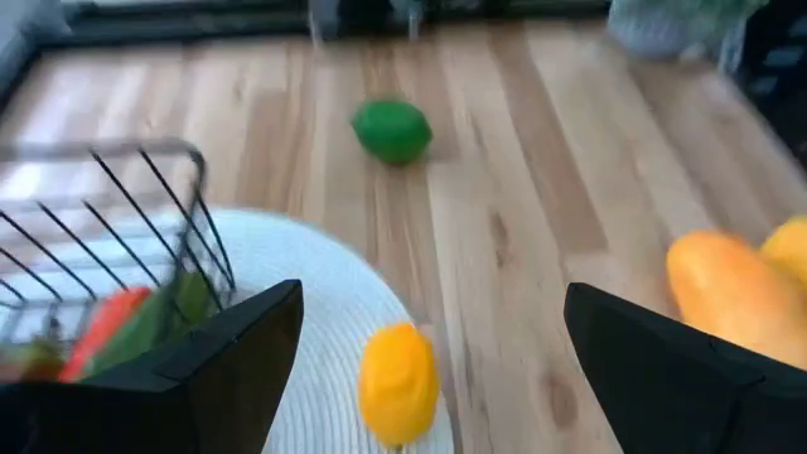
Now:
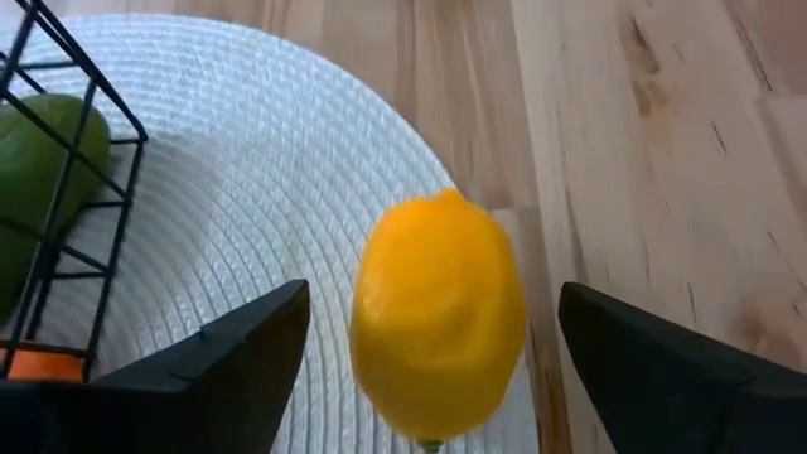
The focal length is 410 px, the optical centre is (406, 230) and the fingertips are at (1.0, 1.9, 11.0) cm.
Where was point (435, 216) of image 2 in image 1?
[398, 336]
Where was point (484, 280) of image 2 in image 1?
[420, 363]
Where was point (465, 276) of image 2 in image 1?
[411, 362]
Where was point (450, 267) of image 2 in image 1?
[404, 359]
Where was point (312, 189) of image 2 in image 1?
[331, 320]
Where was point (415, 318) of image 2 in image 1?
[389, 384]
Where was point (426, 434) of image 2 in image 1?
[396, 440]
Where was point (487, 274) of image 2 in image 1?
[421, 359]
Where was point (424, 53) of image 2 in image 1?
[385, 236]
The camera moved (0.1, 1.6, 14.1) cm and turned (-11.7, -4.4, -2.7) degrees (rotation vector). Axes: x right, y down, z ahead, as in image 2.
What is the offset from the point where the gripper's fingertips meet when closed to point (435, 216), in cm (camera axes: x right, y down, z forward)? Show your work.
Match in image 1: (398, 336)
Lens distortion: small
Without the rotation = (398, 336) rotated by (11.7, 4.4, 2.7) degrees = (426, 250)
Disparity in y = 250 - 216 = 34 px
Pixels from centre = 250 - 230 = 20 px
Depth = (focal length * move down - pixels from centre * move ahead) / disparity = (410 * 1.6 - 20 * 14.1) / 34 = (656 - 282) / 34 = 374 / 34 = 11.0 cm
Right of the camera = (x - centre x) * depth / focal length = (435 - 406) * 11.0 / 410 = 0.8 cm
Down from the camera = (y - centre y) * depth / focal length = (216 - 230) * 11.0 / 410 = -0.4 cm
From the fingertips = (right, down, depth) - fingertips = (0.8, -0.4, 11.0) - (1.0, 1.9, 11.0) = (-0.2, -2.3, 0.0) cm
Between the fingers? no
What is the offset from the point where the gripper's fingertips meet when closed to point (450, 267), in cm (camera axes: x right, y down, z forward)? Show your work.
Match in image 1: (404, 359)
Lens distortion: small, but there's too little parallax to triangulate reliably
Depth ~ 10.2 cm
Right of the camera = (x - centre x) * depth / focal length = (450 - 406) * 10.2 / 410 = 1.1 cm
Down from the camera = (y - centre y) * depth / focal length = (267 - 230) * 10.2 / 410 = 0.9 cm
From the fingertips = (right, down, depth) - fingertips = (1.1, 0.9, 10.2) - (1.0, 1.9, 11.0) = (0.1, -1.0, -0.8) cm
Between the fingers? maybe
